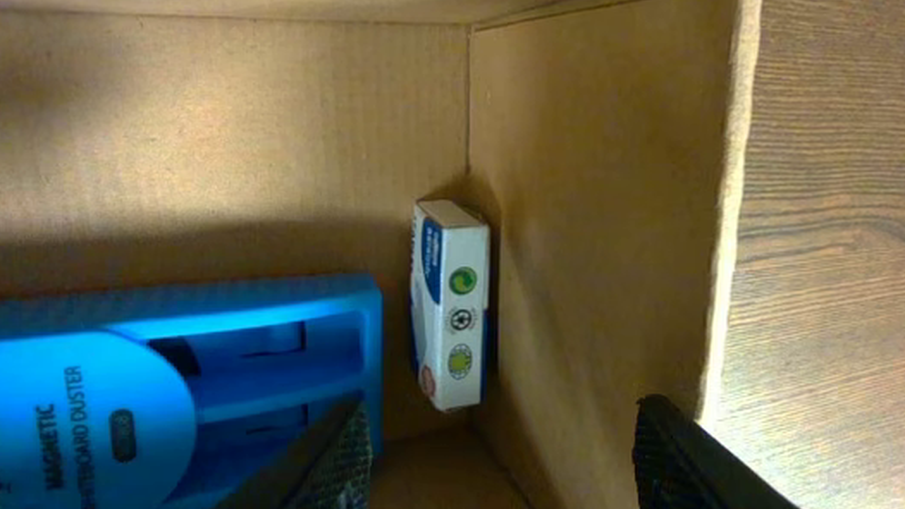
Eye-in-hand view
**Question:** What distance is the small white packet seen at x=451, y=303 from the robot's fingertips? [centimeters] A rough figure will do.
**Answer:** ~5 centimetres

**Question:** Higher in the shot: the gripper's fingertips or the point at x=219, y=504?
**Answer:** the gripper's fingertips

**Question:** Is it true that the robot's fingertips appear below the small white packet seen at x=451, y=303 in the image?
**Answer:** yes

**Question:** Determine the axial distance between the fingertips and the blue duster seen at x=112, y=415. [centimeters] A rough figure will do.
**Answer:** ~2 centimetres

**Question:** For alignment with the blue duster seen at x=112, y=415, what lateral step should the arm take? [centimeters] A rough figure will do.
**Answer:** 8 centimetres to the left

